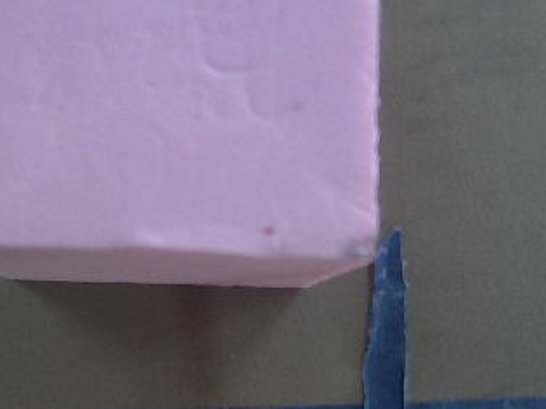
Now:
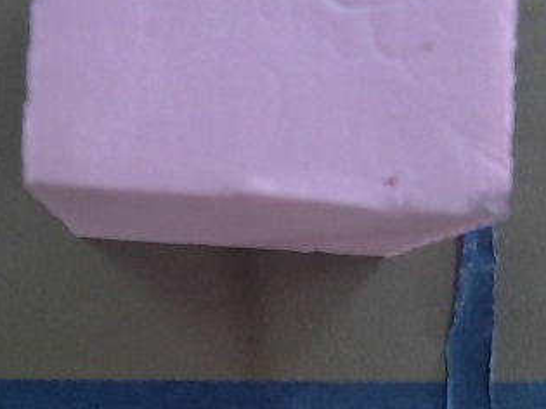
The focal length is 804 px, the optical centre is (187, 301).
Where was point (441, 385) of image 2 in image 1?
[358, 407]
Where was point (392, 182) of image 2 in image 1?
[269, 231]
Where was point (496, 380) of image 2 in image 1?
[410, 400]
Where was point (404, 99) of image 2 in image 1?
[278, 155]
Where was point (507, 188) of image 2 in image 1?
[375, 232]
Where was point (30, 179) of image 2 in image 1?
out of view
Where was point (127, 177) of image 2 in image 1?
[26, 235]
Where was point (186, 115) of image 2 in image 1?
[78, 176]
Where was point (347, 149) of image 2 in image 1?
[227, 203]
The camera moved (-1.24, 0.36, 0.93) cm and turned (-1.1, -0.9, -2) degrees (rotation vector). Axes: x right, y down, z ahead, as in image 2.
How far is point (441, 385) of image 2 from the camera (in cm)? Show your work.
In image 1: (358, 407)
Lens distortion: small
With the camera's turn undone = (358, 407) rotated by (1.1, 0.9, 2) degrees = (367, 398)
Parallax in x = 367 - 441 = -74 px
Pixels from centre = 367 - 187 = 180 px
Depth = (focal length × move right - pixels from centre × move ahead) / parallax = (804 × (-1.24) - 180 × 0.93) / (-74) = (-996.96 - 167.4) / (-74) = -1164.36 / (-74) = 15.7 cm
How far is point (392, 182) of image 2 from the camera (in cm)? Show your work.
In image 1: (269, 231)
Lens distortion: small
With the camera's turn undone = (269, 231) rotated by (1.1, 0.9, 2) degrees = (285, 218)
Parallax in x = 285 - 392 = -107 px
Pixels from centre = 285 - 187 = 98 px
Depth = (focal length × move right - pixels from centre × move ahead) / parallax = (804 × (-1.24) - 98 × 0.93) / (-107) = (-996.96 - 91.14) / (-107) = -1088.1 / (-107) = 10.2 cm
